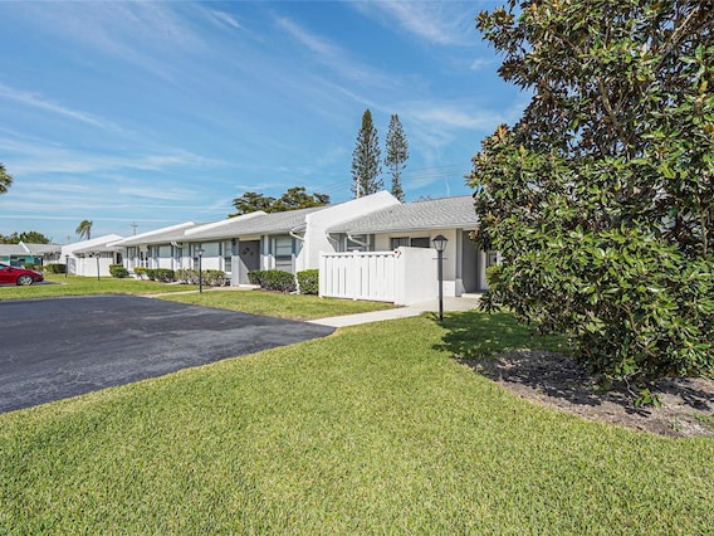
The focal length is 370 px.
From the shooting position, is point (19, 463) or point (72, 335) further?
point (72, 335)

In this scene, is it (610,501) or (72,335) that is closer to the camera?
(610,501)

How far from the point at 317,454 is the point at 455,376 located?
2.35m

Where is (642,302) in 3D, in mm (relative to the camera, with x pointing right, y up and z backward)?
(2185, -265, -2913)

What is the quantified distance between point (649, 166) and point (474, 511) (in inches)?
112

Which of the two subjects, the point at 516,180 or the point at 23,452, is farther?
the point at 516,180

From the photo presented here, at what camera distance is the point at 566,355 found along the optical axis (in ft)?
17.9

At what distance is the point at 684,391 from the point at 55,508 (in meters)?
5.70

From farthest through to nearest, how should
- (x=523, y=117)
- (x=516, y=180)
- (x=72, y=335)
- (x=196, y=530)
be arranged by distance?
(x=72, y=335)
(x=523, y=117)
(x=516, y=180)
(x=196, y=530)

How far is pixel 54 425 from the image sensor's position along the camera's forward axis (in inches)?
121

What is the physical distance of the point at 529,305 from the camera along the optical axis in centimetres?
389

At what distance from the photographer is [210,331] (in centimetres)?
754

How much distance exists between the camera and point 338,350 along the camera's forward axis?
5.75 m

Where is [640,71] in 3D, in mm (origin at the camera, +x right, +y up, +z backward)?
(2386, 1662, -3209)

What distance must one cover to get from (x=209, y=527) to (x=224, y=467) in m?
0.57

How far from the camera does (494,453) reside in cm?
275

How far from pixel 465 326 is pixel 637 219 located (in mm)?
4882

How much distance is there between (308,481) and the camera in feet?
7.79

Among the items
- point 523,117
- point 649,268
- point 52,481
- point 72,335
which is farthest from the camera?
point 72,335

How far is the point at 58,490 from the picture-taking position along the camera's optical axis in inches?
88.2

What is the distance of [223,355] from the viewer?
5626mm

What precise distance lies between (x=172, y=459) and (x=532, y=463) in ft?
8.38

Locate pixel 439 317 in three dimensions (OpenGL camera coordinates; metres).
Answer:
(1.95, -1.19, -8.87)
